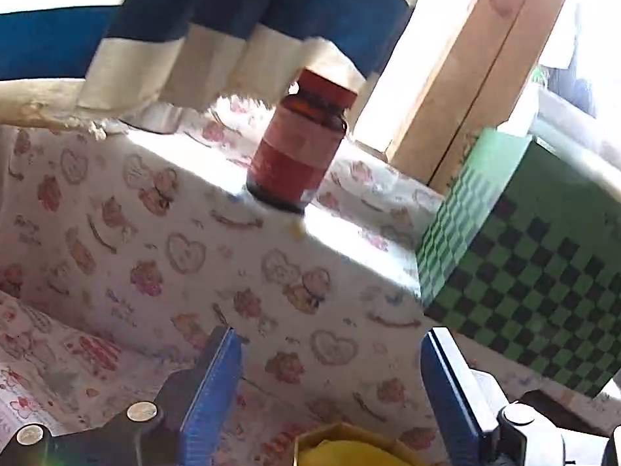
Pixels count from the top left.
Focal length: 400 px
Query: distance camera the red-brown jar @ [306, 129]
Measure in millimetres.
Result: 278 mm.
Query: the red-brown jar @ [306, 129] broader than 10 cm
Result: No.
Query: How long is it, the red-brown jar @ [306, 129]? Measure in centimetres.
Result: 10.0 cm.
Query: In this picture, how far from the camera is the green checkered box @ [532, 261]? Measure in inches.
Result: 9.1 in.
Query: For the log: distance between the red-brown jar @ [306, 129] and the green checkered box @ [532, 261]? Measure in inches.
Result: 7.0 in.
